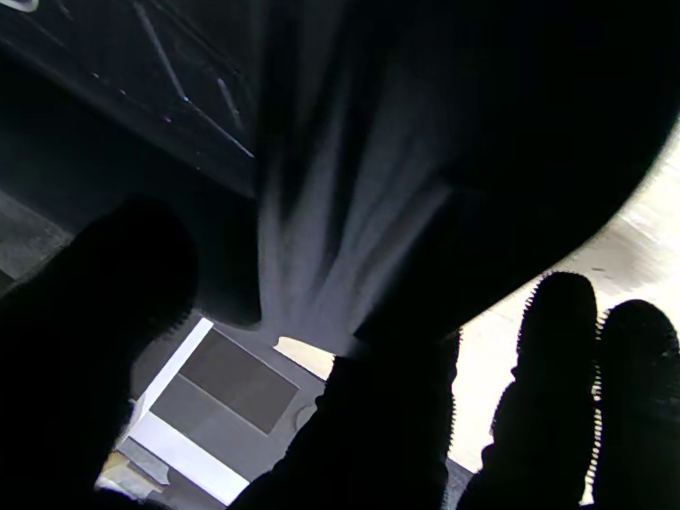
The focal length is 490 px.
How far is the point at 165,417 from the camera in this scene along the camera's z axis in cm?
45.4

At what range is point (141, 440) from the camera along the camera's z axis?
442 millimetres

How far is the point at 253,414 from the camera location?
0.479 metres

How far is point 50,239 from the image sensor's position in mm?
508

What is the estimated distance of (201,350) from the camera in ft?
1.614

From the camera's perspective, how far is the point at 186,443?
449 mm

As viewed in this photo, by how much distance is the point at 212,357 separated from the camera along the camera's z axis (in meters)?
0.492

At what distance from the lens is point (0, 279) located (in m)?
0.474
